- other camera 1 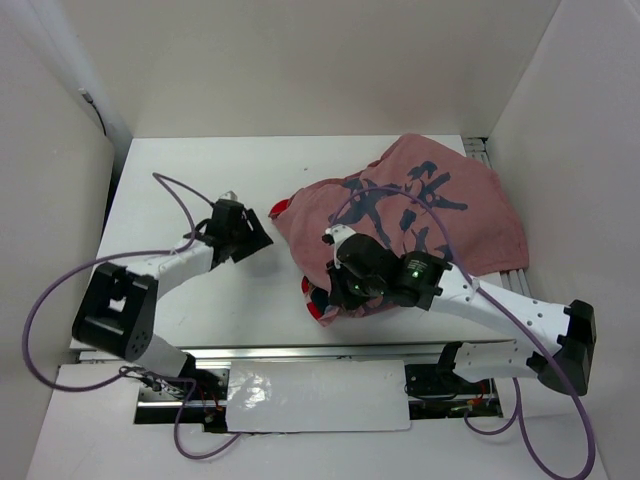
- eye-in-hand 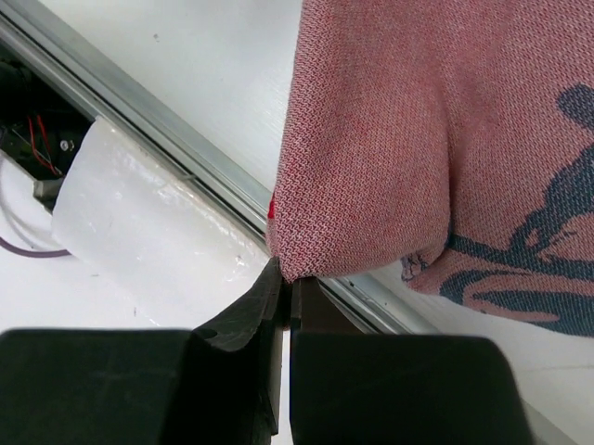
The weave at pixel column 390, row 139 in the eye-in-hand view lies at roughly 148 millimetres from the camera.
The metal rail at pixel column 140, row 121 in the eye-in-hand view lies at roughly 343 millimetres from the camera.
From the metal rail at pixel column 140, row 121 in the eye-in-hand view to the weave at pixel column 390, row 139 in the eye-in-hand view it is 279 millimetres.
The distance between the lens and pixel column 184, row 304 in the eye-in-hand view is 363 millimetres.
